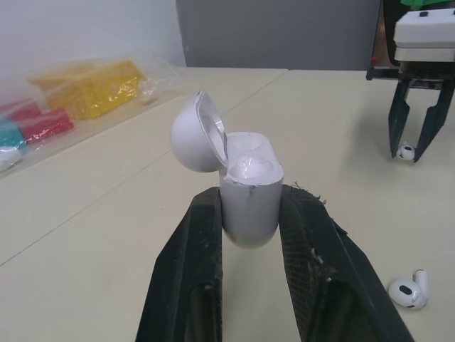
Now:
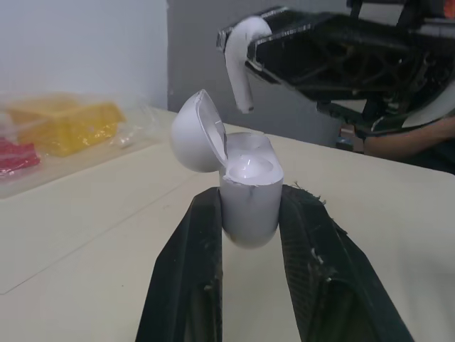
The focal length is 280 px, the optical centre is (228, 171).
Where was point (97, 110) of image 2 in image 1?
[115, 67]
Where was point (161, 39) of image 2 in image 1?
out of view
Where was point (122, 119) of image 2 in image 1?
[142, 74]
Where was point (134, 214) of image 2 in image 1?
[166, 154]
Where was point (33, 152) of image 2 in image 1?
[65, 115]
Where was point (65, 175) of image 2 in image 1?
[97, 133]
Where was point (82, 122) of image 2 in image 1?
[104, 81]
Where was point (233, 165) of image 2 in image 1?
moved
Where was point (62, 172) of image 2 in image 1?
[94, 130]
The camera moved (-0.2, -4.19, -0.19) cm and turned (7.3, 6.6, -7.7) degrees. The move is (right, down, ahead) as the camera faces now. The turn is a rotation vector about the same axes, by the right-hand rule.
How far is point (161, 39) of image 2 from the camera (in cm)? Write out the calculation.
Same point in image 1: out of view, so can't triangulate
Depth by eye ≈ 80.7 cm
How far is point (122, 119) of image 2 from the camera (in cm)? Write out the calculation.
Same point in image 1: (142, 74)
Lens distortion: small
Without the rotation = (142, 74) rotated by (-7.3, -6.6, 7.7) degrees = (121, 97)
Disparity in y = 97 - 119 = -22 px
Pixels from centre = 97 - 171 = -74 px
Depth = (focal length · move down - pixels from centre · move ahead) / disparity = (280 · (-4.19) - (-74) · (-0.19)) / (-22) = (-1173.2 - 14.06) / (-22) = -1187.26 / (-22) = 54.0 cm
